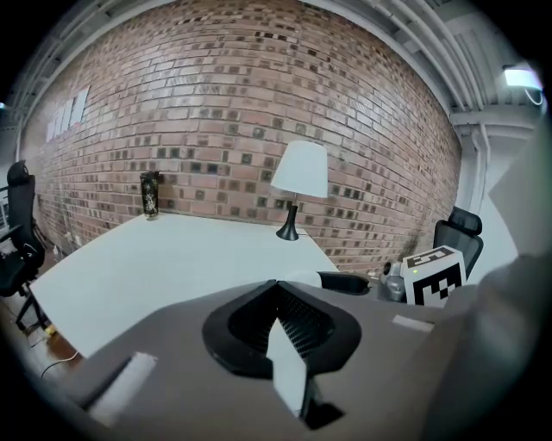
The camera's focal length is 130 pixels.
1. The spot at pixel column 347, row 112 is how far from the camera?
20.2 in
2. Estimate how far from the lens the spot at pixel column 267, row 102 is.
18.2 in
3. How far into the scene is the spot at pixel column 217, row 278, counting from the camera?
10.4 in
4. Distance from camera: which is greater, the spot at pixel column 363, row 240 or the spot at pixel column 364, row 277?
the spot at pixel column 363, row 240
